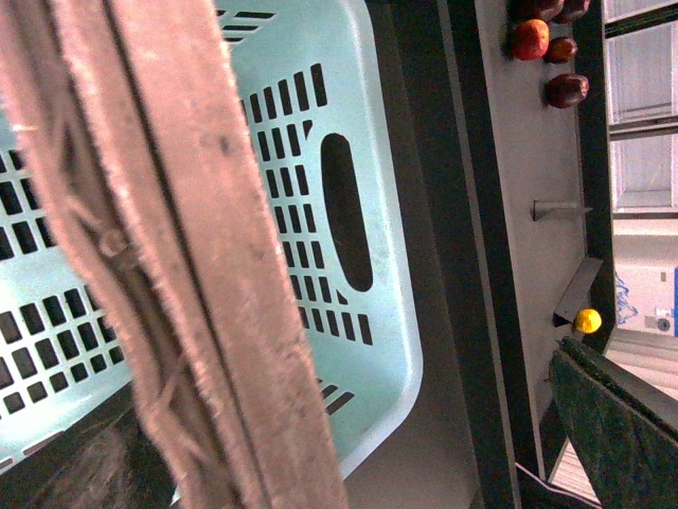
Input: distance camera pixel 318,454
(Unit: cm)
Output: About 7.0 cm
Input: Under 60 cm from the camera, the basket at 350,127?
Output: Yes
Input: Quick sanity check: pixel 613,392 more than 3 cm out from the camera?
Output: Yes
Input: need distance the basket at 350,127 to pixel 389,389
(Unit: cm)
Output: About 17.9 cm
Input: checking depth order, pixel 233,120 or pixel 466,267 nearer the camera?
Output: Pixel 233,120
